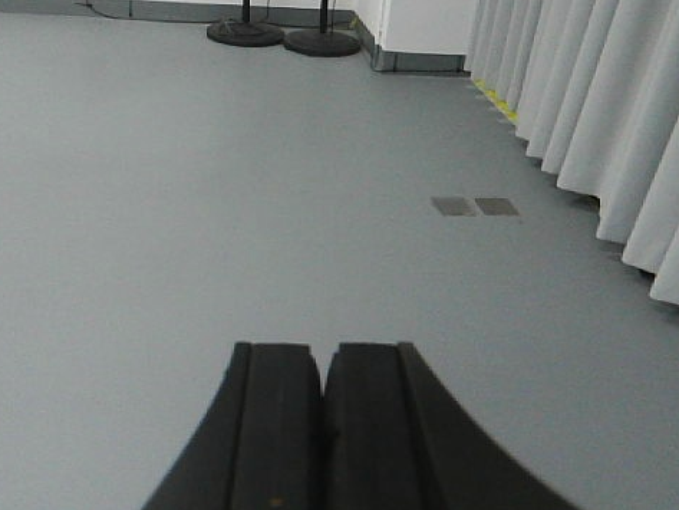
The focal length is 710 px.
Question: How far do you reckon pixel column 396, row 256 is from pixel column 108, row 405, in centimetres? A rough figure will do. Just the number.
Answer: 82

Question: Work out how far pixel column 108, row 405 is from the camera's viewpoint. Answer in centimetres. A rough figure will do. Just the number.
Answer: 133

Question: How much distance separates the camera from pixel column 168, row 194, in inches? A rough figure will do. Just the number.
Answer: 80

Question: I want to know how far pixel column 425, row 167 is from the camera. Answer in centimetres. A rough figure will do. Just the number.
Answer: 232

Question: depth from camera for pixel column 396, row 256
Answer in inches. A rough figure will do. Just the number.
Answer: 73

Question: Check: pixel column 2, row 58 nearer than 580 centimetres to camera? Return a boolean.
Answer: True

